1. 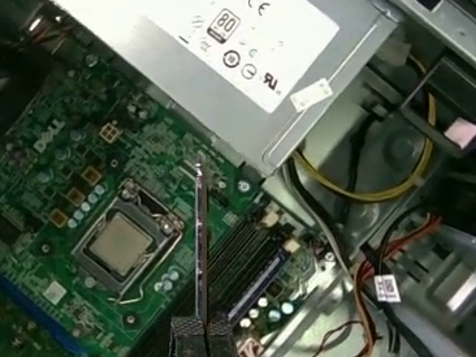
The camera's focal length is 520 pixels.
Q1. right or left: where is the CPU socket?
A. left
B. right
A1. A. left

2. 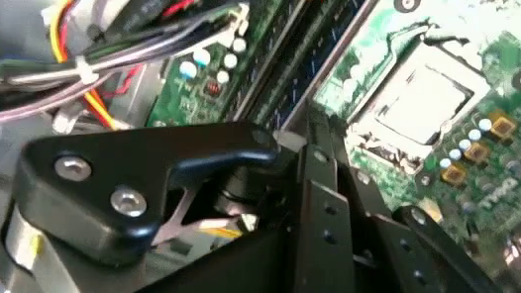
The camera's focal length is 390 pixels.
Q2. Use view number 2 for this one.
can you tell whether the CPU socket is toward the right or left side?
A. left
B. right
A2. B. right

